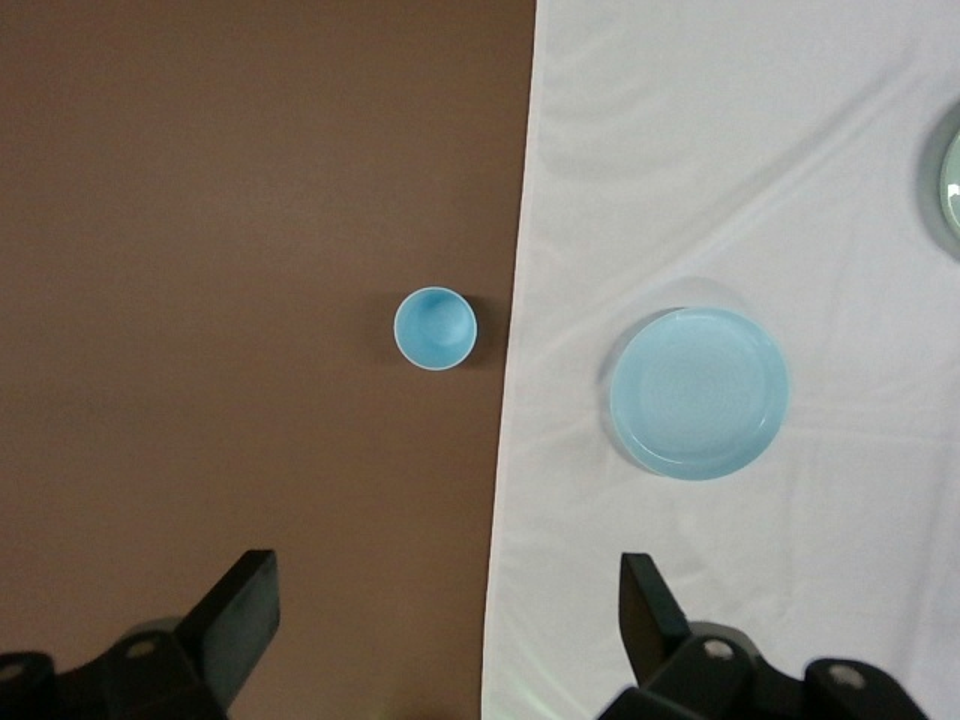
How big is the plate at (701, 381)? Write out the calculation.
Physical span ≈ 18.5 cm
Edges: (611, 393), (788, 393)
Apparent span = 788 − 611 = 177 px
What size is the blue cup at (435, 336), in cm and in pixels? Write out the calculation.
Physical span ≈ 8.2 cm
Edges: (435, 287), (435, 369)
Apparent span = 369 − 287 = 82 px
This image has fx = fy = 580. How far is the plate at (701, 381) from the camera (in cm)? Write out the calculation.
Distance = focal length × physical span ÷ apparent span = 580 × 18.5 ÷ 177 = 60.6 cm
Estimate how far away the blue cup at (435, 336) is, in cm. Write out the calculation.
Distance = focal length × physical span ÷ apparent span = 580 × 8.2 ÷ 82 = 58.0 cm
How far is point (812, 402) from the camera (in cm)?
61.6
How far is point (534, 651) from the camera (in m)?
0.674
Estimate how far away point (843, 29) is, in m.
0.557
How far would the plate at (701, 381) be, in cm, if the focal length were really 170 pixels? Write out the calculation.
Distance = focal length × physical span ÷ apparent span = 170 × 18.5 ÷ 177 = 17.8 cm
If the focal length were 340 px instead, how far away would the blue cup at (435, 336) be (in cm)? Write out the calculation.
Distance = focal length × physical span ÷ apparent span = 340 × 8.2 ÷ 82 = 34.0 cm
